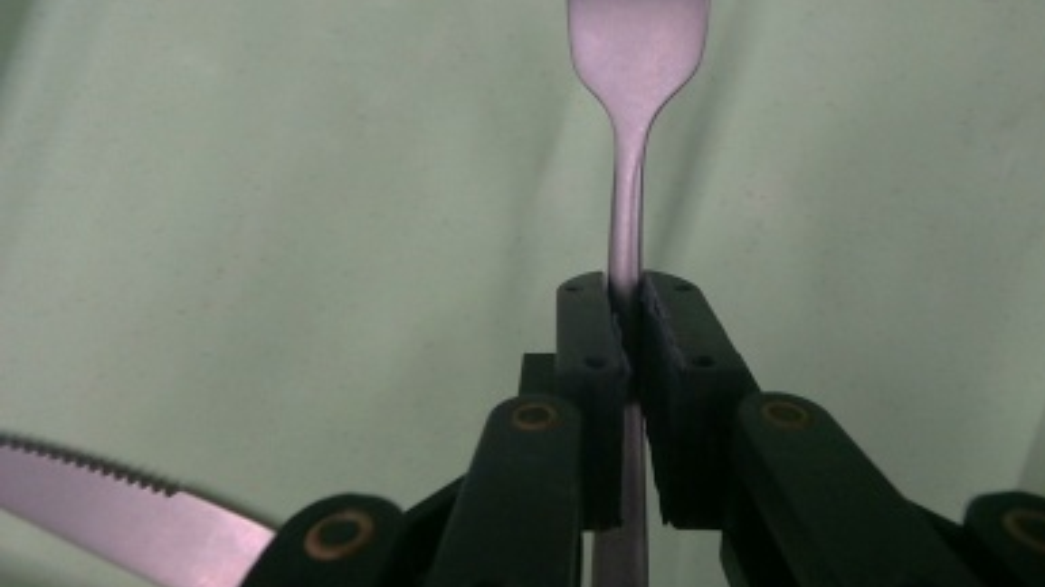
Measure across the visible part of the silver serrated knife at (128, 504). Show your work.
Real size ≈ 2.2 cm
Endpoints: (105, 559), (143, 472)
Size in the image = √((143 - 105)² + (559 - 472)²) = 95 px
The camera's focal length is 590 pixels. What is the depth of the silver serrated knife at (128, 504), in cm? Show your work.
Distance = focal length · real size / size in the image = 590 · 2.2 / 95 = 13.7 cm
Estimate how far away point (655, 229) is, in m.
0.138
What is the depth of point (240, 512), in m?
0.136
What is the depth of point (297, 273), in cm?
13.8
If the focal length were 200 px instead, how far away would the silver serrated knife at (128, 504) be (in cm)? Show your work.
Distance = focal length · real size / size in the image = 200 · 2.2 / 95 = 4.6 cm
